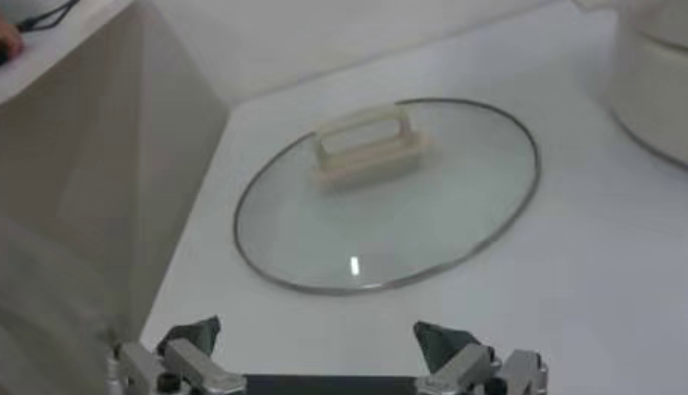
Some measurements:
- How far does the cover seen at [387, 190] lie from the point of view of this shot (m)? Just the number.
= 0.444
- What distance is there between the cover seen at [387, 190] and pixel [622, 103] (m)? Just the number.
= 0.193
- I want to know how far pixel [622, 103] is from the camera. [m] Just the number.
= 0.400
